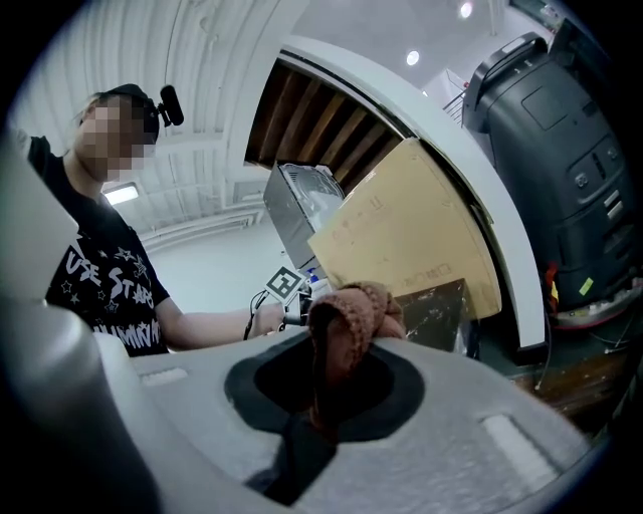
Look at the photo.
Determine whether the spot at pixel <240, 147> is positioned at a distance of less than 3 metres from the camera.
Yes.

Is the spot at pixel <196, 253> nearer the camera than the spot at pixel <302, 272>, or is it the reverse?
The spot at pixel <302, 272>.

What is the distance between the spot at pixel <263, 267> and the spot at pixel <456, 296>, measured point to point?
2.79 metres.

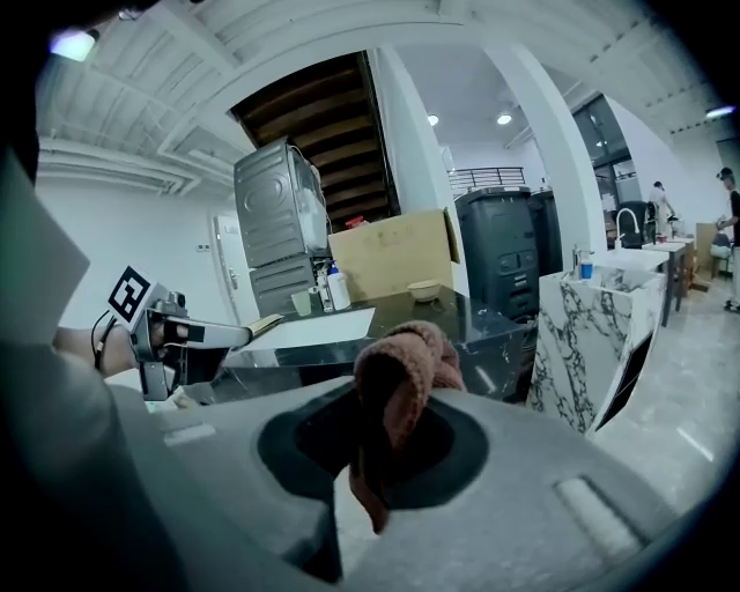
Determine whether the spot at pixel <489, 152> is positioned at a distance of less than 8 metres from the camera.
Yes.

Is the spot at pixel <433, 183> nearer the camera than the spot at pixel <361, 164>, or is it the reverse?
The spot at pixel <433, 183>.

What is the distance between the spot at pixel <433, 183> and the spot at pixel <361, 164>, measured point to point?
1.47 metres.

